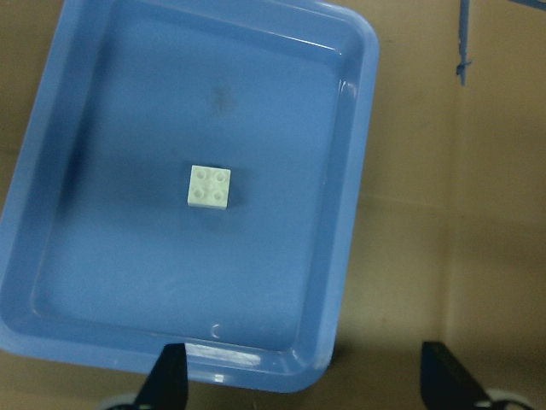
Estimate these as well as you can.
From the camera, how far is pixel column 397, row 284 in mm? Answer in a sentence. The camera is separated from pixel column 397, row 284 by 378 mm.
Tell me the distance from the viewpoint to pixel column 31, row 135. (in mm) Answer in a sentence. Pixel column 31, row 135 appears at a camera distance of 308 mm.
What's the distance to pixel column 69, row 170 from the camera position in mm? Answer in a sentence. In camera coordinates, pixel column 69, row 170 has a depth of 339 mm.
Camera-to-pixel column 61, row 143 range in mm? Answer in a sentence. Looking through the camera, pixel column 61, row 143 is about 331 mm away.
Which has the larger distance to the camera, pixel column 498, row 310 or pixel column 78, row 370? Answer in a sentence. Of pixel column 498, row 310 and pixel column 78, row 370, the one with the larger depth is pixel column 498, row 310.
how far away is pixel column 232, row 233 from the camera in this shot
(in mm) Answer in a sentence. The z-distance from the camera to pixel column 232, row 233 is 356 mm.
